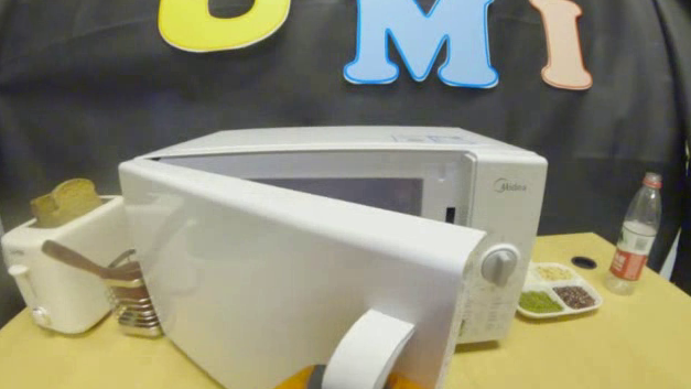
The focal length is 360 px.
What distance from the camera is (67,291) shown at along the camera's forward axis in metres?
0.367

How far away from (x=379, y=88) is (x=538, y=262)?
534mm

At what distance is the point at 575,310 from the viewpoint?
1.425 ft

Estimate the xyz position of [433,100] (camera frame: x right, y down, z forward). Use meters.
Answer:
(0.201, -0.246, 0.765)

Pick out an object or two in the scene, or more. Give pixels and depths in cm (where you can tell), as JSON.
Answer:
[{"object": "toaster", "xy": [65, 273], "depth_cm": 36.6}, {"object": "bottle", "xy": [635, 235], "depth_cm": 43.8}, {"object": "microwave", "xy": [357, 185]}, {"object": "divided dish", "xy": [558, 295], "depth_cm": 48.4}]

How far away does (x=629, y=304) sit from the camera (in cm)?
43.6

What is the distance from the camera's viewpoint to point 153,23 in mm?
625

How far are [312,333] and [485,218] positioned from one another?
0.770 feet

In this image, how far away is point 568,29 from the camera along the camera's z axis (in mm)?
715

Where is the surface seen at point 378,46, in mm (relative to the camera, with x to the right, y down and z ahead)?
(73, -378, 726)

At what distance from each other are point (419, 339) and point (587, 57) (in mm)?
1015

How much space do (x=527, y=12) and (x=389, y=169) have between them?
75.9cm

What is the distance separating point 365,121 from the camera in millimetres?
773

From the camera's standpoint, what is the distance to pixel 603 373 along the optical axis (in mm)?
303

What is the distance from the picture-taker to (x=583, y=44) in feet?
2.377

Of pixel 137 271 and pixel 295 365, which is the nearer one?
pixel 295 365

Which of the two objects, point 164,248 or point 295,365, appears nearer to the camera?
point 295,365

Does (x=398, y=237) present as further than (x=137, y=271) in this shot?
No
